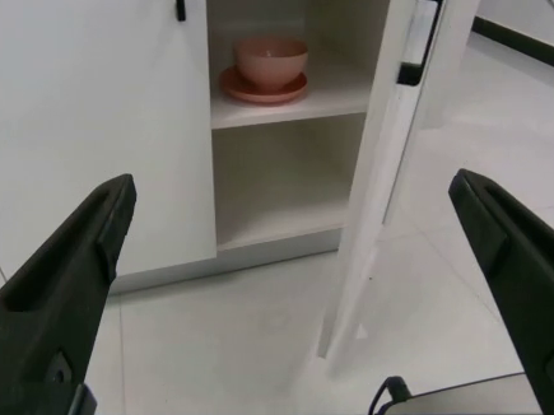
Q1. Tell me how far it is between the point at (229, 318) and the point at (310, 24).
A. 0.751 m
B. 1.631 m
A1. A. 0.751 m

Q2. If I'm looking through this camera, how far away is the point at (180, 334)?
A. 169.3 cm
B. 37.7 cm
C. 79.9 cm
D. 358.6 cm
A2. C. 79.9 cm

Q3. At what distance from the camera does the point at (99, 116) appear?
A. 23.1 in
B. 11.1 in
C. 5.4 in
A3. A. 23.1 in

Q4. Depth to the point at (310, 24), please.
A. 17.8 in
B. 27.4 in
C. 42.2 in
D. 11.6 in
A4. C. 42.2 in

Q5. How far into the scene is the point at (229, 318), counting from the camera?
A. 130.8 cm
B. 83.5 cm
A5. B. 83.5 cm

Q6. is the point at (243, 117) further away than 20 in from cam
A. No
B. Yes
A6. B. Yes

